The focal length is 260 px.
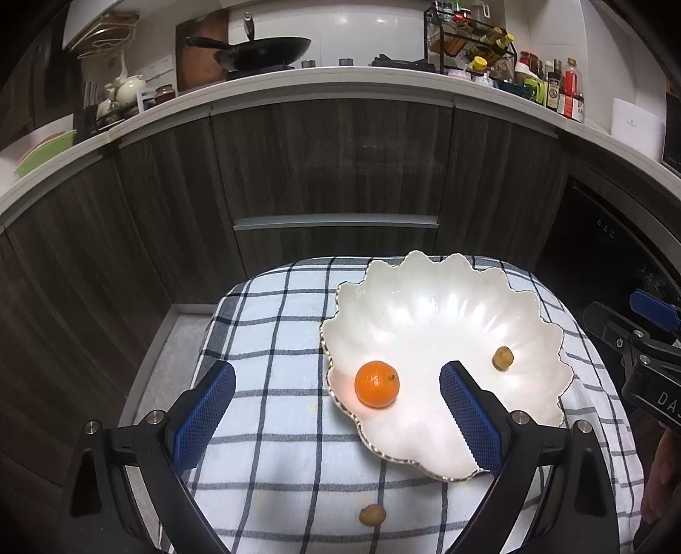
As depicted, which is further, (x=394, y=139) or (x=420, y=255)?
(x=394, y=139)

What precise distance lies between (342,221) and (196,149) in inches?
17.73

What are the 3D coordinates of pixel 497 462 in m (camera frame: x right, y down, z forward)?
(0.047, 0.050, 0.053)

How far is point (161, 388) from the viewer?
28.73 inches

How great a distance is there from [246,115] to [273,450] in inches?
25.71

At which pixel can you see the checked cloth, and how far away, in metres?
(273, 324), 0.338 metres

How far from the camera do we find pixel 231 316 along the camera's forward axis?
1.132 feet

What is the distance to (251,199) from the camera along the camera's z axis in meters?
0.651

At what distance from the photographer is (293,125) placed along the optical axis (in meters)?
0.517

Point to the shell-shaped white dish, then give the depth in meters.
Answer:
(430, 307), 0.341 meters

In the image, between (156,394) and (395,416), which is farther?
(156,394)

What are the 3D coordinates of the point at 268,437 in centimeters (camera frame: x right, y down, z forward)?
(-7.0, 14.8, 22.7)

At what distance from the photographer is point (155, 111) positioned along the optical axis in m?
0.427

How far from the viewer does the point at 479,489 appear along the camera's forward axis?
0.562 feet

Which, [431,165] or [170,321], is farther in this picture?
[170,321]

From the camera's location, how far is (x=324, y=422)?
0.795 feet

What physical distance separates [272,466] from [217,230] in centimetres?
68.3

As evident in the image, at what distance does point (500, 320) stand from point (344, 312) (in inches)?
8.36

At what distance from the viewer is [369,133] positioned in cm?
53.1
